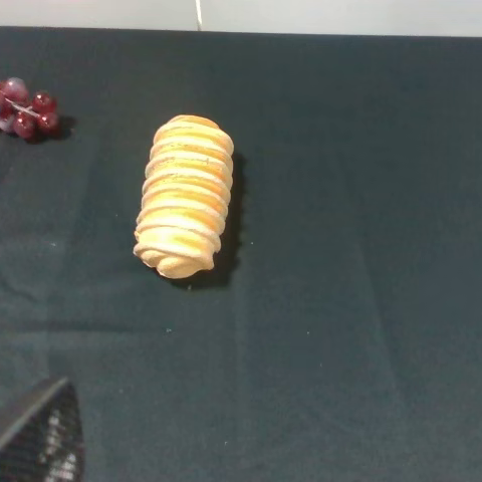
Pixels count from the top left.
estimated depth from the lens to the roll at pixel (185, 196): 43 cm.
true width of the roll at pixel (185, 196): 7 cm.
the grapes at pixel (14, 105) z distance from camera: 50 cm.
